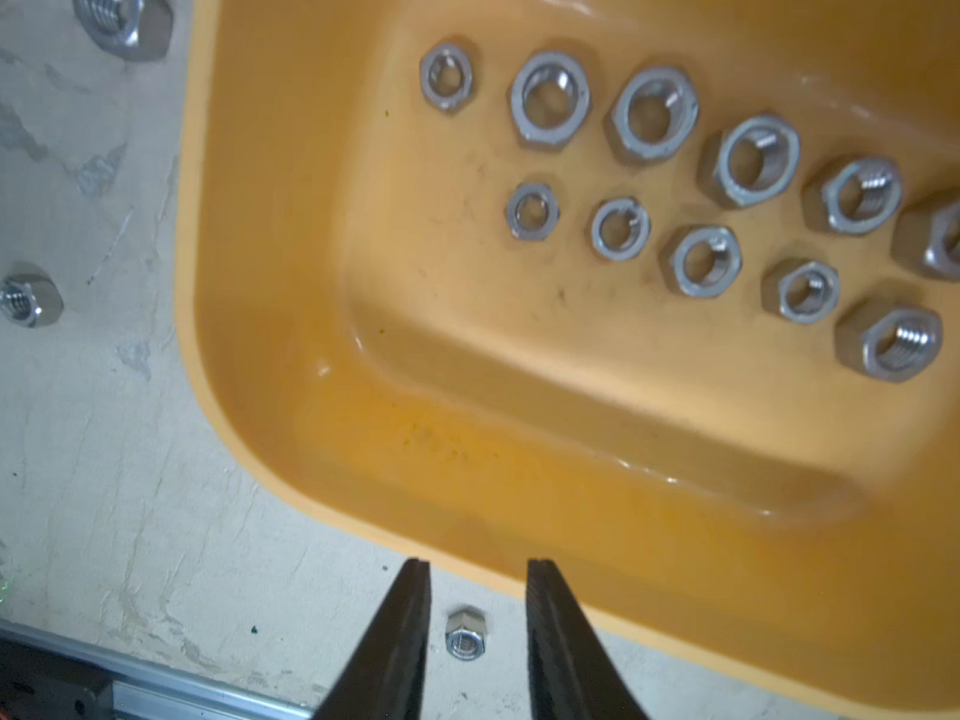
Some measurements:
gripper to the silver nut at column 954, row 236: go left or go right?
right
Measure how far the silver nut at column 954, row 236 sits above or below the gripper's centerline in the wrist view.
up: 6.3 cm
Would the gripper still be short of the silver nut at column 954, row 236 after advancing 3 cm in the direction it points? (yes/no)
yes
